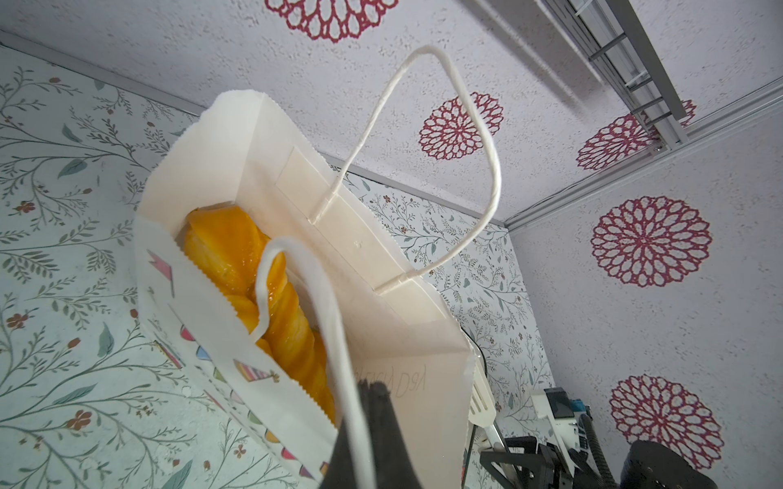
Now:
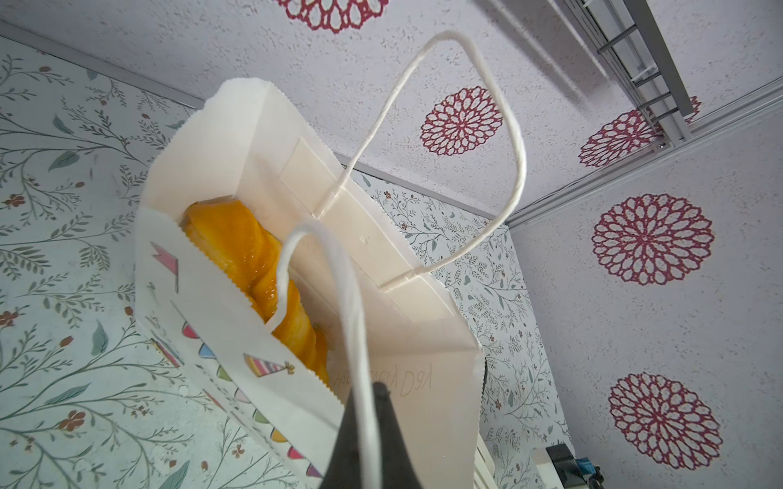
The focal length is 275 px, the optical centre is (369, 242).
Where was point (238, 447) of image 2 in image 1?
[240, 447]
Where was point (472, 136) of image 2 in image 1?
[470, 140]
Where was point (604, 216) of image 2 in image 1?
[603, 219]
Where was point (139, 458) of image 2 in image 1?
[144, 457]
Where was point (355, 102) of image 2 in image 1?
[354, 108]
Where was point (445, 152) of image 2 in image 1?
[444, 156]
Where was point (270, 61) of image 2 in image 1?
[272, 70]
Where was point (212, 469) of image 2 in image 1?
[214, 468]
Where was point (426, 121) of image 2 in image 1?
[424, 126]
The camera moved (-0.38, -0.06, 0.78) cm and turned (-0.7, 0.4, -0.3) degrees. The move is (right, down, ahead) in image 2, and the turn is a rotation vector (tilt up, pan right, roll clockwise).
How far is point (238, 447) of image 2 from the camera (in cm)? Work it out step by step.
In image 1: (240, 447)
Lens distortion: small, but non-square pixels can throw off triangulation
Depth by eye ≈ 30.9 cm
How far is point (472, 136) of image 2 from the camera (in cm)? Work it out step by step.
In image 1: (470, 140)
Lens distortion: small
With the camera's turn undone = (470, 140) rotated by (0.7, -0.4, 0.3) degrees = (469, 137)
Disparity in x = 469 - 472 = -3 px, too small to triangulate
Depth by eye ≈ 59.2 cm
